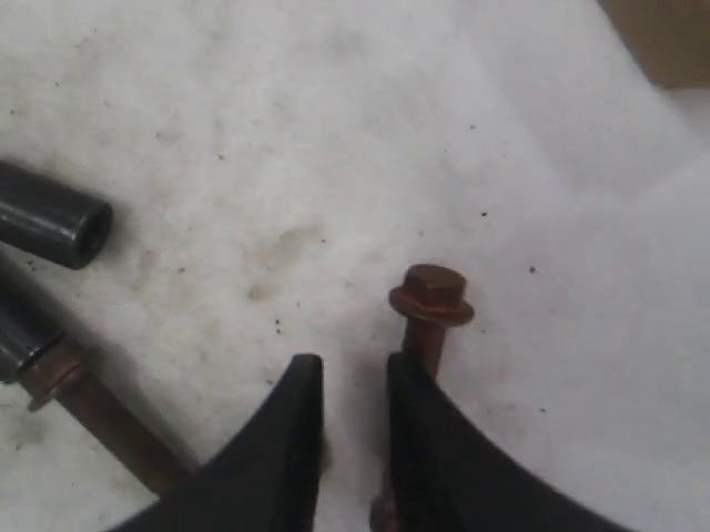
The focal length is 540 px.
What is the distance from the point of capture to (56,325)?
14.0cm

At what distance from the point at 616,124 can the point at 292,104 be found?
80 mm

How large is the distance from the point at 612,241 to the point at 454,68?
60 millimetres

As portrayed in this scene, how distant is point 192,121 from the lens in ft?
0.45

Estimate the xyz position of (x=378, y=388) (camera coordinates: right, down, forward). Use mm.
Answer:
(6, 41, 149)

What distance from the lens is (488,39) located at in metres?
0.13

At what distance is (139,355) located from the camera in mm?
148

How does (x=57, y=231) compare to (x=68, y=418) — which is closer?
(x=57, y=231)

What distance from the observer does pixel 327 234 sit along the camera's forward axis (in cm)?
14.1

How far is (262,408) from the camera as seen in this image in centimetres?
9.1

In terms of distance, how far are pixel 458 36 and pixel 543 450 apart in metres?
0.11

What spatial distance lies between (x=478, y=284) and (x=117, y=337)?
98mm

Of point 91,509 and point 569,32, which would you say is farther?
point 91,509

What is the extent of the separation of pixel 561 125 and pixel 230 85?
0.08m

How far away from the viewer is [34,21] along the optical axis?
0.13 meters

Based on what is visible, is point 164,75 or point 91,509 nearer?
point 164,75

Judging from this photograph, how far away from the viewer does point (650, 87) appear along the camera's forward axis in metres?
0.13

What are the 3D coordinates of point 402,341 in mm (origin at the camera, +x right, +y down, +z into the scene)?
(12, 27, 146)

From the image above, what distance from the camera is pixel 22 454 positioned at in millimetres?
155

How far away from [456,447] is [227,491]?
1.29 inches

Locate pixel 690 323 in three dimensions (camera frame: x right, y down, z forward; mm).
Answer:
(88, 22, 144)
